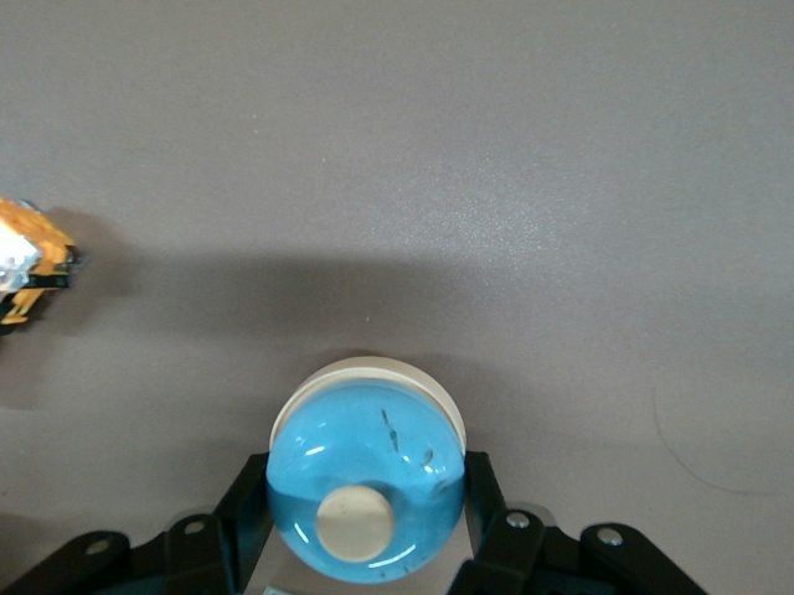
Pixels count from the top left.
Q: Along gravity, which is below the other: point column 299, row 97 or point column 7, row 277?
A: point column 299, row 97
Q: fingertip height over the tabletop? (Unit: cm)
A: approximately 2.3 cm
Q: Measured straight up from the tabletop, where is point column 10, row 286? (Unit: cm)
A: approximately 2.6 cm
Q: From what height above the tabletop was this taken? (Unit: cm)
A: approximately 18.1 cm
